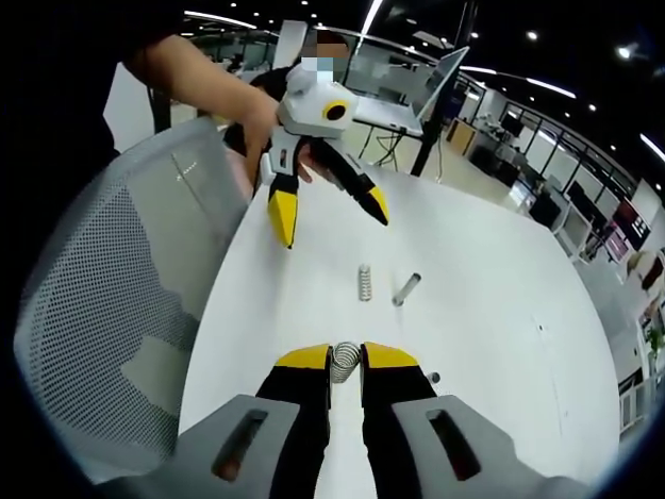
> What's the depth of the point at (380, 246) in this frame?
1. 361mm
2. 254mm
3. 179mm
1
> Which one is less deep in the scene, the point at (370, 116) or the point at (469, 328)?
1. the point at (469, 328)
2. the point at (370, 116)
1
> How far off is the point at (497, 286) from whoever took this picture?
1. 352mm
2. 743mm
1
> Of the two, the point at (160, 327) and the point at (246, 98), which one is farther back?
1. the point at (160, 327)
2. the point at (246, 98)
2
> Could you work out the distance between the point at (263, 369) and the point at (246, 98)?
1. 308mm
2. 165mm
1
